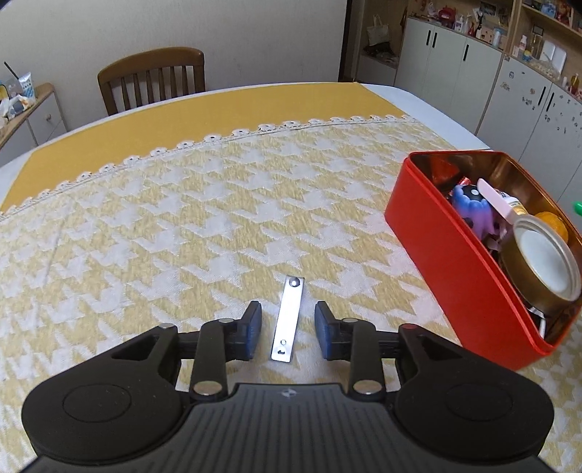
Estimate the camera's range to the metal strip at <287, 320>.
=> It's about 16.6 cm away.
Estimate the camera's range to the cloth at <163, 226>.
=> It's about 21.7 cm away.
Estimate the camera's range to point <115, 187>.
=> It's about 24.9 cm away.
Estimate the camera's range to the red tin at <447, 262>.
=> It's about 16.5 cm away.
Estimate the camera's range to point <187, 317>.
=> It's about 16.7 cm away.
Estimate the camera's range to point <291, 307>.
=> It's about 17.2 cm away.
